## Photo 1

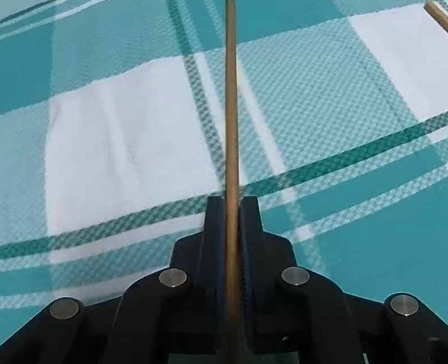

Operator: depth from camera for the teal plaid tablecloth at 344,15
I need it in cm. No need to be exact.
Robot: about 17 cm
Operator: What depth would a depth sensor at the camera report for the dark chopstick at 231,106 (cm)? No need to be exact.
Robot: about 15 cm
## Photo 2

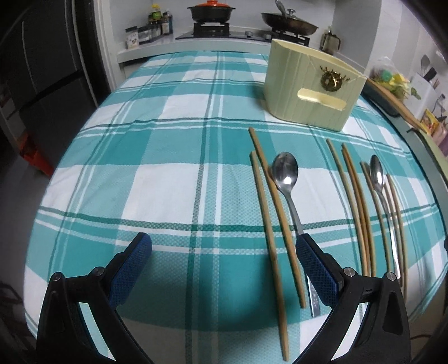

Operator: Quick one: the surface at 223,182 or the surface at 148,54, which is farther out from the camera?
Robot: the surface at 148,54
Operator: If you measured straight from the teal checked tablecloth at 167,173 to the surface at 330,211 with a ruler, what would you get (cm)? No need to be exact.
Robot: about 19 cm
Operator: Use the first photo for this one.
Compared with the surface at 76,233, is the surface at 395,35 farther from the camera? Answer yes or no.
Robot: yes
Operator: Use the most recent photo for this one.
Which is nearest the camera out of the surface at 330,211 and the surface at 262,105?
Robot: the surface at 330,211
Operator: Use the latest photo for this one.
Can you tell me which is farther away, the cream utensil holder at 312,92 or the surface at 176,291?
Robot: the cream utensil holder at 312,92
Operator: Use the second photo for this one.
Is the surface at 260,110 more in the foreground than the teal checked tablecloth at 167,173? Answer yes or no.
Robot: no
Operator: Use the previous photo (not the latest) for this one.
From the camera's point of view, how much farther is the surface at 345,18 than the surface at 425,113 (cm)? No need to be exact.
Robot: about 3 cm
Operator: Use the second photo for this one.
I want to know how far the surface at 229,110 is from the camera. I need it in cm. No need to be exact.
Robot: about 27 cm
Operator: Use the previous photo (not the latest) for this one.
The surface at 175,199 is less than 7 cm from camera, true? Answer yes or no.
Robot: no
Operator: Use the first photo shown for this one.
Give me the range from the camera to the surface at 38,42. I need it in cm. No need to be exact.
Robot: about 18 cm
